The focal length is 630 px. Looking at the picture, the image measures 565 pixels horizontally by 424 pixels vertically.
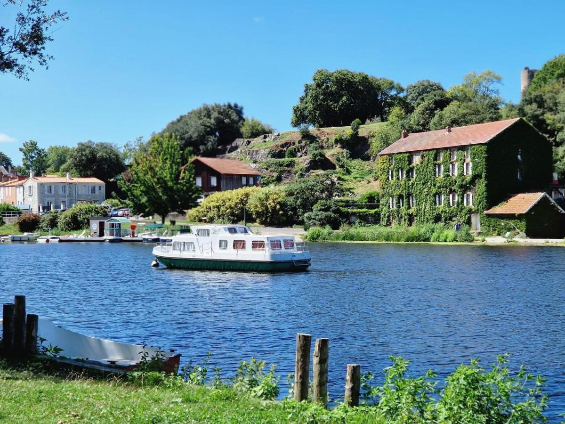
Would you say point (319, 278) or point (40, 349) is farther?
point (319, 278)

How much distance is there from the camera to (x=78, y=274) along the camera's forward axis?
4947 cm

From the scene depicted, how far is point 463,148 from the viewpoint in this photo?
75.1 metres

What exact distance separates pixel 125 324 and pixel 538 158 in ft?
206

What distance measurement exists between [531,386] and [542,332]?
7.72 meters

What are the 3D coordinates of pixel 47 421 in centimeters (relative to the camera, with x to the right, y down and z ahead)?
(-411, 366, 1101)

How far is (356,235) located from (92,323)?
169 feet

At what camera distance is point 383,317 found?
28.9 m

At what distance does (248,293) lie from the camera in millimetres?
38000

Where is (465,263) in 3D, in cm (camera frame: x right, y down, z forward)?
(1482, 414, 5097)

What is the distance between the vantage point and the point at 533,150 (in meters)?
76.0

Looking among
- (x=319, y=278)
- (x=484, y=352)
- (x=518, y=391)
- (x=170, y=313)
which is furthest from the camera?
(x=319, y=278)

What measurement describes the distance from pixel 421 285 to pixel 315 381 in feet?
89.4

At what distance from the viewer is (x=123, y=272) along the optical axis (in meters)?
50.9

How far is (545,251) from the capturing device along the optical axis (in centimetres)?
5841

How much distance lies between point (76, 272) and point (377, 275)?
24.2 meters

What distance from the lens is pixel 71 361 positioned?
1652 centimetres

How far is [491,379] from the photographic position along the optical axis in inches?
489

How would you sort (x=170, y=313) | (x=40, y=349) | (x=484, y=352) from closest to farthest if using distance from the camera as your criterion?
(x=40, y=349) < (x=484, y=352) < (x=170, y=313)

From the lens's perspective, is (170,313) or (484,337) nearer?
(484,337)

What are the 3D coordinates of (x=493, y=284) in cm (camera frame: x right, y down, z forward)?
(1302, 449, 3888)

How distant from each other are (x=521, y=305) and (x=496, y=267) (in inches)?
652

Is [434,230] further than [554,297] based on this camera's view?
Yes
